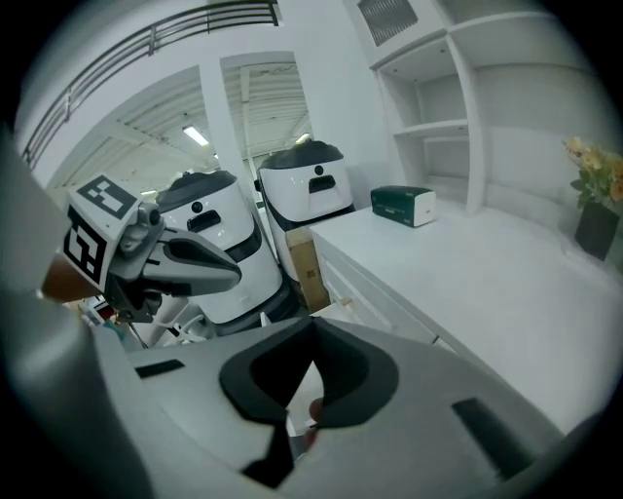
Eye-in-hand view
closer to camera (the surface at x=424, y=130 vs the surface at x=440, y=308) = The surface at x=440, y=308
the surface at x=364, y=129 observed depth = 0.78 meters
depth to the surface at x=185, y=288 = 0.12 meters
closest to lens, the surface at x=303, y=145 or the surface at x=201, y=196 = The surface at x=201, y=196
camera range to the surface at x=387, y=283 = 0.20 meters
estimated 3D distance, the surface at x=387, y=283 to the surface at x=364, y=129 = 1.02 meters
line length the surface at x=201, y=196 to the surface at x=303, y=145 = 0.58 meters
